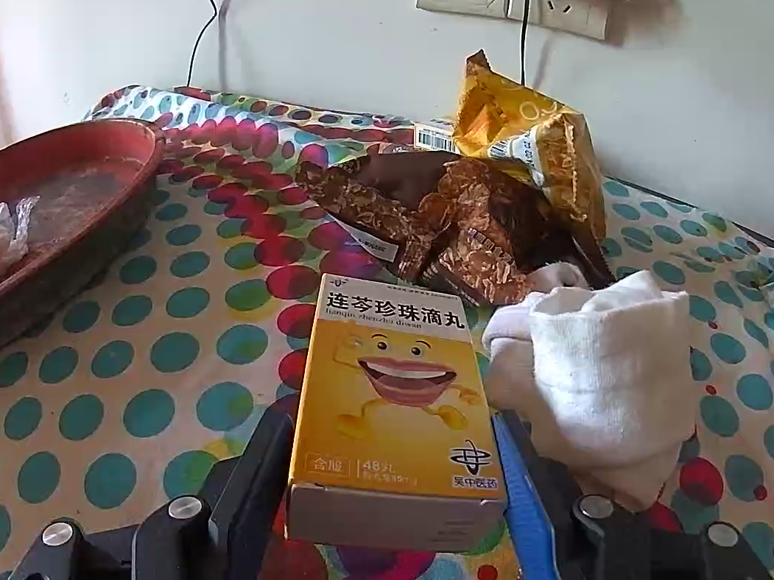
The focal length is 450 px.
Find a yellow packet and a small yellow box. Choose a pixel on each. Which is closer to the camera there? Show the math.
Yellow packet: at (536, 138), depth ≈ 17.8 cm
Small yellow box: at (397, 464), depth ≈ 9.7 cm
Comparison: 9.7 < 17.8
Answer: small yellow box
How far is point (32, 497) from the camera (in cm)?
12.7
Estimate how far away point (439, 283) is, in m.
0.205
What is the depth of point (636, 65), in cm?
29.4
